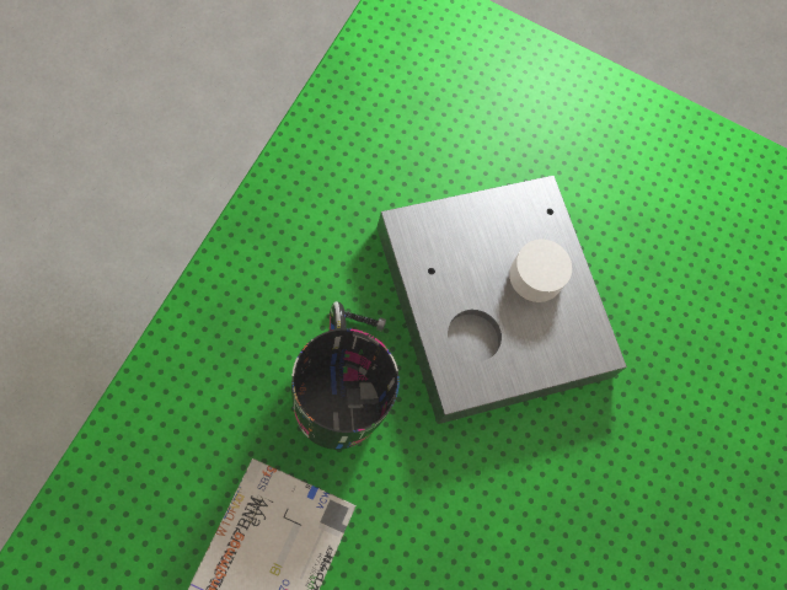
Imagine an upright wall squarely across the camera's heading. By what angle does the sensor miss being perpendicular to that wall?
about 22°
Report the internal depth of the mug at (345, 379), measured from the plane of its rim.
about 8.7 centimeters
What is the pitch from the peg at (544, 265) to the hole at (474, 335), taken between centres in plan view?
about 8.5 centimeters
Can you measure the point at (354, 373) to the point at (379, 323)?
about 5.1 centimeters
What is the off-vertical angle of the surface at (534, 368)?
about 90°
